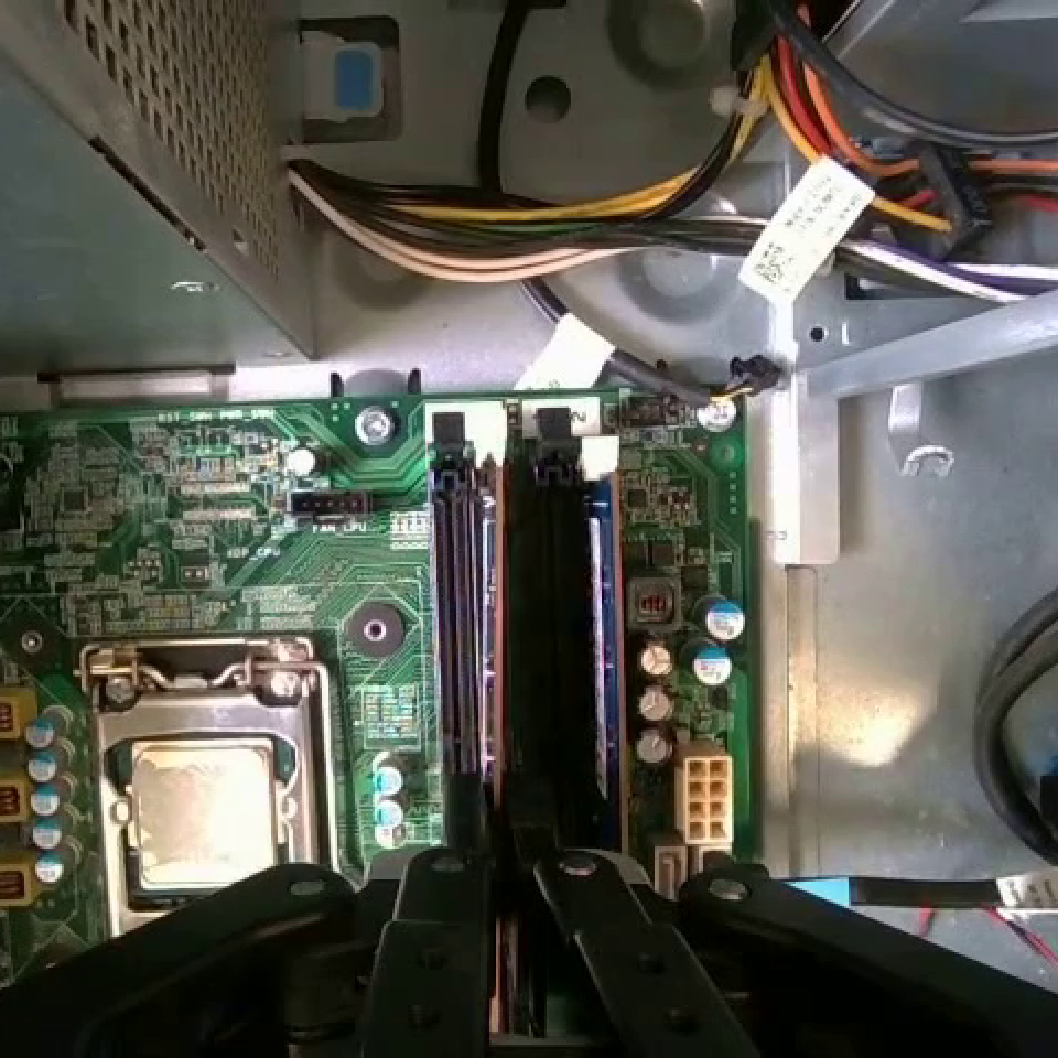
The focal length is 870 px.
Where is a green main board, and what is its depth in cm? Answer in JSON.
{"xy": [124, 523], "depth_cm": 18.7}
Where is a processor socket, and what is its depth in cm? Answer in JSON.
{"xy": [201, 832], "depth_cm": 18.7}
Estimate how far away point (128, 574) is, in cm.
18.8
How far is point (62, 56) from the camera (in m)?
0.063
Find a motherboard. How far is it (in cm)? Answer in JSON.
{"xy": [69, 671], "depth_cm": 18.9}
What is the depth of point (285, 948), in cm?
9.7
